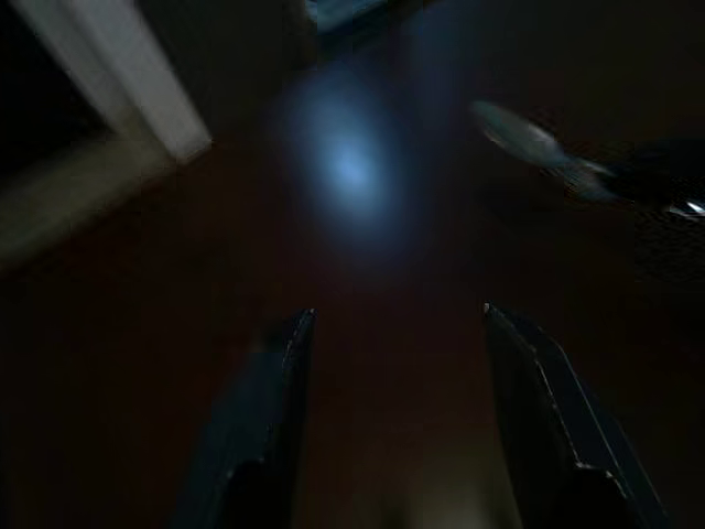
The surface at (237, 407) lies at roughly 7.4 centimetres from the camera.
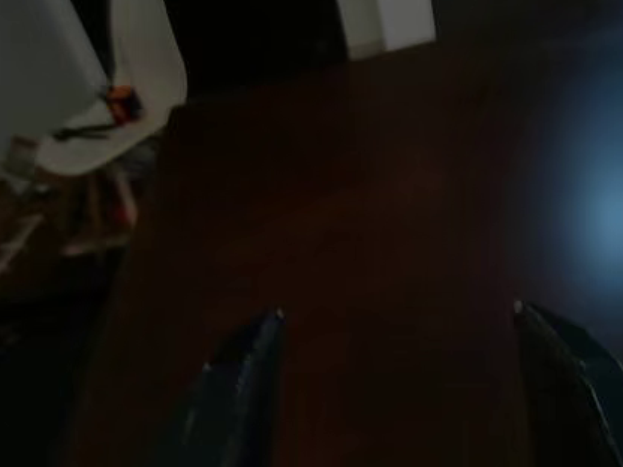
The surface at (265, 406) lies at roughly 9.1 centimetres from the camera.
